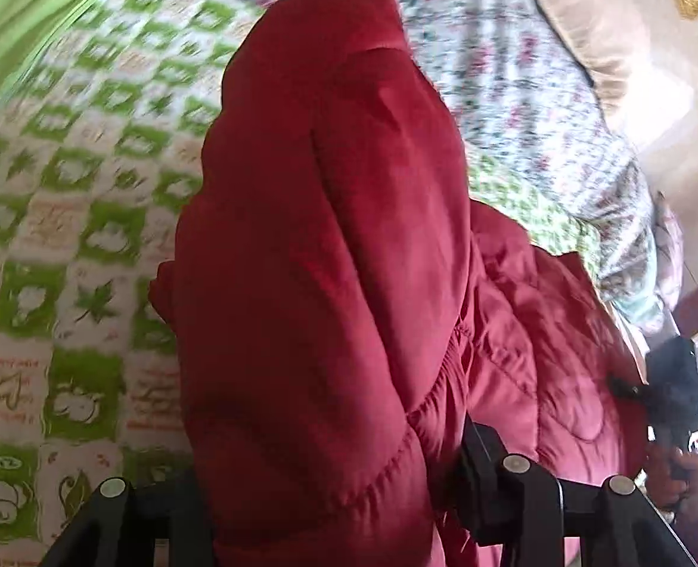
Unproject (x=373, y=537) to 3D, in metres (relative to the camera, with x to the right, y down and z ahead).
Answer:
(0.005, 0.054, 0.064)

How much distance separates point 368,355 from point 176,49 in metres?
0.368

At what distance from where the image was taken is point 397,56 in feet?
0.342

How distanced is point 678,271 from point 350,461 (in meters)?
1.644

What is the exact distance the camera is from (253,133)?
9.1cm

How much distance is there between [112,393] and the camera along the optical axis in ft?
0.471

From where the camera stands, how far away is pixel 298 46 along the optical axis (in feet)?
0.329

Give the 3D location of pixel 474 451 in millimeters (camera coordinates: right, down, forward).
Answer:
(33, 45, 87)

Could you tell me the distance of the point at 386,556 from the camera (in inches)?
2.50

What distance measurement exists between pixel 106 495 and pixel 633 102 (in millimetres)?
1001

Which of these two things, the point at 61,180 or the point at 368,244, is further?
the point at 61,180

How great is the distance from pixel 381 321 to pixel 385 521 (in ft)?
0.148

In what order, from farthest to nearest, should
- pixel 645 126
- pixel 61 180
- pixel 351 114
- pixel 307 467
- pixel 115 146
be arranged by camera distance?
pixel 645 126 → pixel 115 146 → pixel 61 180 → pixel 351 114 → pixel 307 467

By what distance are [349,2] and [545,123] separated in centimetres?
61.0

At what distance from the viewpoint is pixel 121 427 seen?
138mm

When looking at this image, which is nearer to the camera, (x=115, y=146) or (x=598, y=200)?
(x=115, y=146)

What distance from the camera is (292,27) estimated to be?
0.338ft

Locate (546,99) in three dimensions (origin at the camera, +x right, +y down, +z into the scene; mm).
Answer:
(343, -329, 521)

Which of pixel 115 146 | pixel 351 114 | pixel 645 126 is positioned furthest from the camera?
pixel 645 126

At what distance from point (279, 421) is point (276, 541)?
0.027m

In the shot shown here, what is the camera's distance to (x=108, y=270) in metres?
0.173

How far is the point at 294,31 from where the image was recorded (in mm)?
102

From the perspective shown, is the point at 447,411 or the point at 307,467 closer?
the point at 307,467
